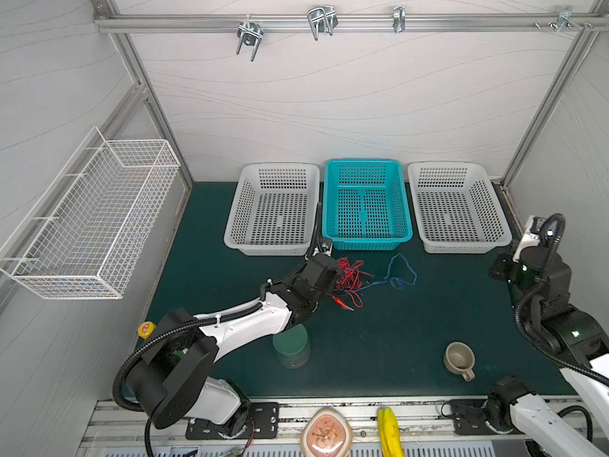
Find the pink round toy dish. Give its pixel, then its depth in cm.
(327, 439), 70.5 cm
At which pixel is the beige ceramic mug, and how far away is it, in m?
(459, 357), 0.841 m
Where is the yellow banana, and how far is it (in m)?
(390, 440), 0.679 m
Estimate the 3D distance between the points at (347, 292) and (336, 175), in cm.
44.3
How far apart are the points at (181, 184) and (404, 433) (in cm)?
107.0
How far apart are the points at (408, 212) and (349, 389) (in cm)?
51.7
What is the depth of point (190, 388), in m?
0.43
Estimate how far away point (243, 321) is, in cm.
52.0
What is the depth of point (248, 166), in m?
1.14
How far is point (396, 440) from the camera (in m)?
0.69
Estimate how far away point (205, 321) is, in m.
0.48
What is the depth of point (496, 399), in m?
0.67
